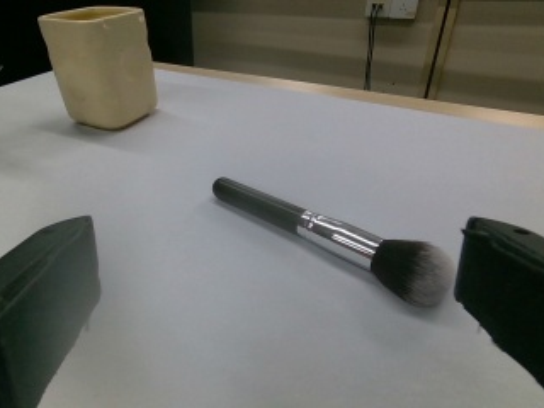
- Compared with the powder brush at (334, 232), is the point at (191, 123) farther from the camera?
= Yes
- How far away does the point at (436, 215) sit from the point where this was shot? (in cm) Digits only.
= 26.0
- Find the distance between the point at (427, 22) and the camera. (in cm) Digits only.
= 130.8
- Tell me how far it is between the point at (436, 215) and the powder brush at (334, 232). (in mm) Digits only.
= 84
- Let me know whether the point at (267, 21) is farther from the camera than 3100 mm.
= No
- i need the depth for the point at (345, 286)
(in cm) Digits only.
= 20.8
